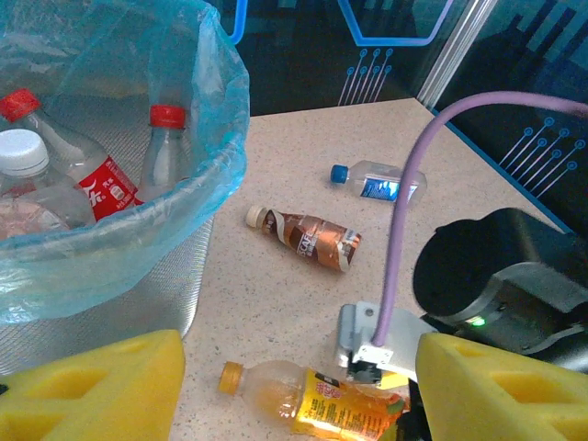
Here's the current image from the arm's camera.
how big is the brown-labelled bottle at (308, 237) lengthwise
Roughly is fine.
~6 inches

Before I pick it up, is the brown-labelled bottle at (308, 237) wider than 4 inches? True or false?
false

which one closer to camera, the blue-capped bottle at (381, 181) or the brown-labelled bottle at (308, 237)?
the brown-labelled bottle

